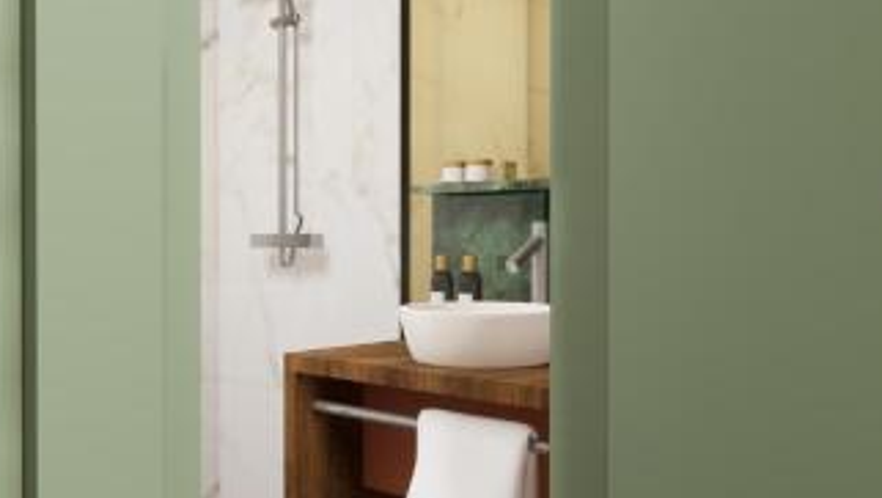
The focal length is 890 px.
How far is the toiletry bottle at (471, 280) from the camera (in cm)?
237.1
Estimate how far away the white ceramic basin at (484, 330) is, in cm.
191.5
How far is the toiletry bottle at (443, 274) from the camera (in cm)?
240.4
